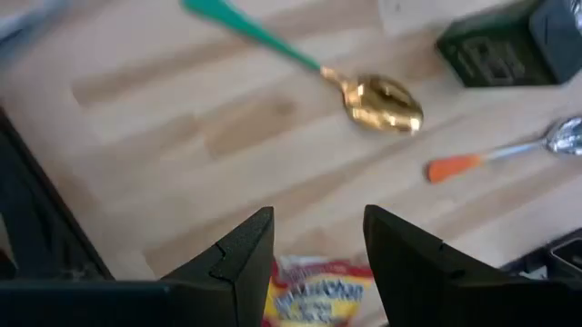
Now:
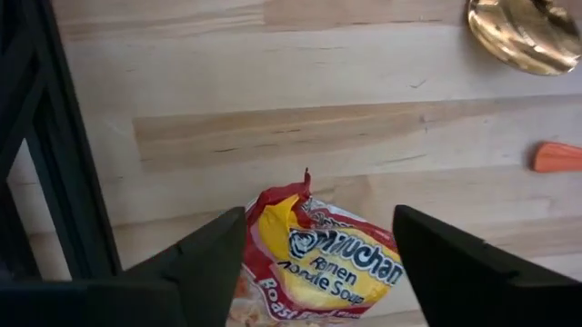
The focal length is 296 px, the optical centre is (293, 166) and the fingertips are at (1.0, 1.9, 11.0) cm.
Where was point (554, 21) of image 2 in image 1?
[400, 102]
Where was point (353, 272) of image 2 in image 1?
[328, 302]
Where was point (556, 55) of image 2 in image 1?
[408, 123]
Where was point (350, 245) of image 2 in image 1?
[319, 286]
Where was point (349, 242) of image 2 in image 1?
[317, 284]
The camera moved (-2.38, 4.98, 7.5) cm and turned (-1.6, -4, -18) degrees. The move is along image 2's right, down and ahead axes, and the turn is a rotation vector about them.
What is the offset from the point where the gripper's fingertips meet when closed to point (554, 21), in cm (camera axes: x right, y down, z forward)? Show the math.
In image 1: (400, 102)
Lens distortion: small
Corrected for the turn = (400, 102) rotated by (1.6, 4, 18) degrees = (441, 132)
Parallax in x = 441 − 554 = -113 px
Pixels from centre = 441 − 293 = 148 px
Depth = (focal length × move right − pixels from centre × move ahead) / parallax = (296 × (-2.38) − 148 × 7.5) / (-113) = (-704.48 − 1110) / (-113) = -1814.48 / (-113) = 16.1 cm
Right of the camera ≈ 14.4 cm
Down from the camera ≈ -8.1 cm
Offset = (right, down, depth) − fingertips = (14.4, -8.1, 16.1) − (1.0, 1.9, 11.0) = (13.4, -10.0, 5.1) cm
Would closing now pinch that exact spot? no
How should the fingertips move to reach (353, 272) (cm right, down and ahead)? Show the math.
In image 1: (328, 302)
Lens distortion: small
Corrected for the turn = (328, 302) rotated by (1.6, 4, 18) degrees = (306, 300)
Parallax in x = 306 − 353 = -47 px
Pixels from centre = 306 − 293 = 13 px
Depth = (focal length × move right − pixels from centre × move ahead) / parallax = (296 × (-2.38) − 13 × 7.5) / (-47) = (-704.48 − 97.5) / (-47) = -801.98 / (-47) = 17.1 cm
Right of the camera = (x − centre x) × depth / focal length = (353 − 293) × 17.1 / 296 = 3.5 cm
Down from the camera = (y − centre y) × depth / focal length = (272 − 166) × 17.1 / 296 = 6.1 cm
Offset = (right, down, depth) − fingertips = (3.5, 6.1, 17.1) − (1.0, 1.9, 11.0) = (2.5, 4.2, 6.1) cm
Would closing now pinch that exact spot? no
